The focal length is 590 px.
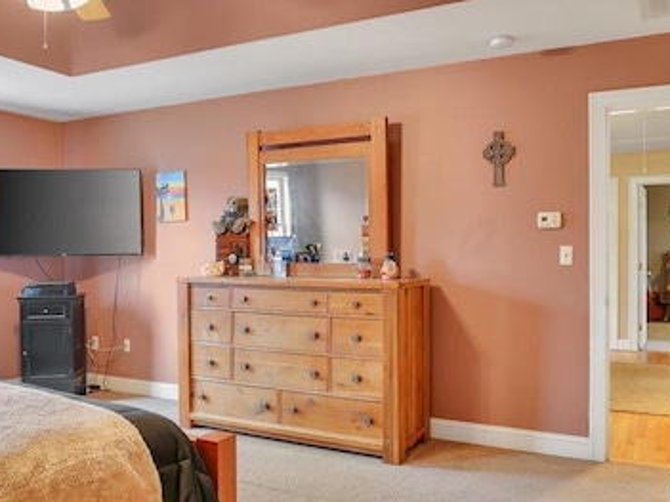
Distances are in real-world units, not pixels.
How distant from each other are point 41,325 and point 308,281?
2.34 meters

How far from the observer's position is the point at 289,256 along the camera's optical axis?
13.5 feet

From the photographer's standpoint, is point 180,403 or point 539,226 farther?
point 180,403

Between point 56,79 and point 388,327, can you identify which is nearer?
point 388,327

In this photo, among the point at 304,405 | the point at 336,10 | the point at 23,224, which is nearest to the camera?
the point at 336,10

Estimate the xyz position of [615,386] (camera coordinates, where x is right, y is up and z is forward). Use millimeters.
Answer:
(2464, -1190, 4994)

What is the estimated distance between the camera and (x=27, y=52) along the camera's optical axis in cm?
376

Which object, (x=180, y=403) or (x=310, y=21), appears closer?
(x=310, y=21)

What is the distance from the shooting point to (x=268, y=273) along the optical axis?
4.21 metres

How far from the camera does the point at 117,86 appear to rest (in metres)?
4.31

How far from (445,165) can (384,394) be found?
1467mm

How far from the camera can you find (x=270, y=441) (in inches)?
147

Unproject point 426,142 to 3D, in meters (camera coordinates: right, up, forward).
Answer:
(0.59, 0.69, 3.77)

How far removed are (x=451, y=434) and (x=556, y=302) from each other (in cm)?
106

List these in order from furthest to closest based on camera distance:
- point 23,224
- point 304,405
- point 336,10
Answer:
point 23,224, point 304,405, point 336,10

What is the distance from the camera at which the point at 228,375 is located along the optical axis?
3908 millimetres

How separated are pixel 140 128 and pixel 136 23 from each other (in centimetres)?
141

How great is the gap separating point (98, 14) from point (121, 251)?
8.23 ft

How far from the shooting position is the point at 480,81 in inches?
142

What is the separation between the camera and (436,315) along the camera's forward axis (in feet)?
12.3

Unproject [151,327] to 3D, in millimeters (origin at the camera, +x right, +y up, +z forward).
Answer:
(-1490, -633, 4954)

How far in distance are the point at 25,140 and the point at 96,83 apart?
1.38 metres

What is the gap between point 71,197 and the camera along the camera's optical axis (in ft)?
15.8
